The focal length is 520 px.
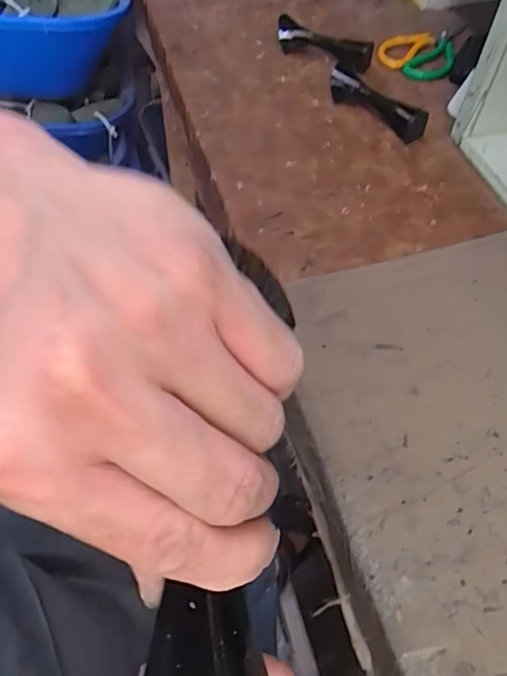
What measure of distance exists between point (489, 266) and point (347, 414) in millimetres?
219

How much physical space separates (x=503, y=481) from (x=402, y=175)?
0.353 m

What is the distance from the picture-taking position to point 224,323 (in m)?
0.122

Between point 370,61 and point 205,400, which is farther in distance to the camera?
point 370,61

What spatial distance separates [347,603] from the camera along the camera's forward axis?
39.9 cm

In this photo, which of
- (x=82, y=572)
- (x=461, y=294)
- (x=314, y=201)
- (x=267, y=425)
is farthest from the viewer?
(x=314, y=201)

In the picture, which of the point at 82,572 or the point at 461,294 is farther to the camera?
the point at 461,294

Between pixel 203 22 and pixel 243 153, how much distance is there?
316 millimetres

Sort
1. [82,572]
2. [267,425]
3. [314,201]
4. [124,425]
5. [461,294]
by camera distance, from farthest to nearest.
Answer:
1. [314,201]
2. [461,294]
3. [82,572]
4. [267,425]
5. [124,425]

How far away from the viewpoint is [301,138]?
24.37 inches

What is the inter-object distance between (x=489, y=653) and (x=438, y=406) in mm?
173

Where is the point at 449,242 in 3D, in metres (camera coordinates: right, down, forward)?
(0.198, -0.097, 0.525)

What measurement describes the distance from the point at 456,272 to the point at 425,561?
0.889 feet

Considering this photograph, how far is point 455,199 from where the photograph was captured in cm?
56.3

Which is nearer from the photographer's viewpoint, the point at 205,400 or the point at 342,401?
the point at 205,400

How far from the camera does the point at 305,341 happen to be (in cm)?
45.1

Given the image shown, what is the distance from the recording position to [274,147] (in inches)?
23.95

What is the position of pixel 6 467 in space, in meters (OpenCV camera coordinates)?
(-0.048, 0.025, 0.101)

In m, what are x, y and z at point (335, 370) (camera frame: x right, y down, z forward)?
(0.069, 0.027, 0.439)

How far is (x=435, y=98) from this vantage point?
671mm

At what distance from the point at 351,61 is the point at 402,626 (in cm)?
65.0

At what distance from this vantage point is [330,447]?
0.401 metres

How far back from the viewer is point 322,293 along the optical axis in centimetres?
48.3
